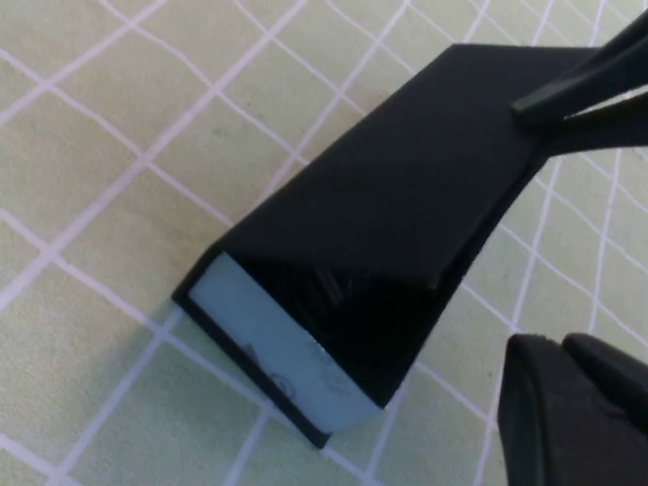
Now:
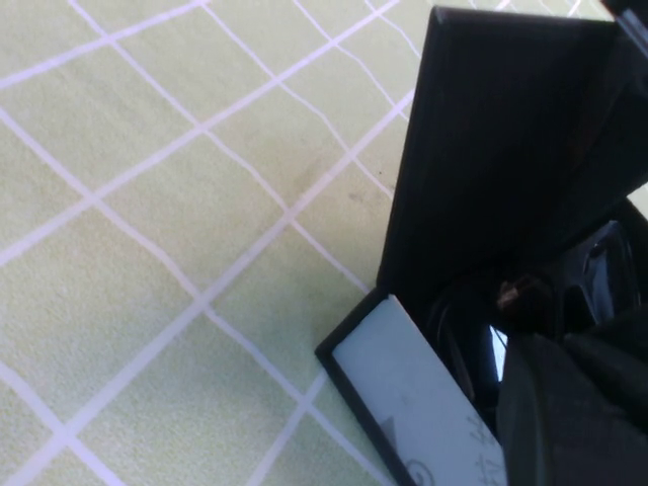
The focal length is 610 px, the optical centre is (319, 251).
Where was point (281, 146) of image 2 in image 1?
[135, 91]
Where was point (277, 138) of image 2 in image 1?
[130, 83]
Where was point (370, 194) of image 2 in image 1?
[236, 127]
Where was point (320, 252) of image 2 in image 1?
[179, 191]
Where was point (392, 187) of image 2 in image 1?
[261, 117]
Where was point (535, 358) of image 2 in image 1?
on the gripper
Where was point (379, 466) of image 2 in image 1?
[240, 379]
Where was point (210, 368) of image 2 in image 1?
[61, 312]
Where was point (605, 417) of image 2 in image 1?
on the gripper
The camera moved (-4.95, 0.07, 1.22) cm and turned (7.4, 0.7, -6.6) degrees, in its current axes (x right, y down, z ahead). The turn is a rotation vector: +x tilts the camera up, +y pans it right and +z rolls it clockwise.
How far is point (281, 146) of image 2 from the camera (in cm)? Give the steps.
In image 1: (135, 91)
Lens distortion: small
With the camera's turn undone = (135, 91) rotated by (-7.4, -0.7, 6.6) degrees = (147, 152)
Shift in x = 147 − 281 = -134 px
Pixels from centre = 147 − 319 = -172 px
Depth = (focal length × move right − pixels from centre × move ahead) / shift = (610 × (-4.95) − (-172) × 1.22) / (-134) = (-3019.5 − (-209.84)) / (-134) = -2809.66 / (-134) = 21.0 cm
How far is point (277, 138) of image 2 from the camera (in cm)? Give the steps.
In image 1: (130, 83)
Lens distortion: small
With the camera's turn undone = (130, 83) rotated by (-7.4, -0.7, 6.6) degrees = (143, 144)
Shift in x = 143 − 277 = -134 px
Pixels from centre = 143 − 319 = -176 px
Depth = (focal length × move right − pixels from centre × move ahead) / shift = (610 × (-4.95) − (-176) × 1.22) / (-134) = (-3019.5 − (-214.72)) / (-134) = -2804.78 / (-134) = 20.9 cm
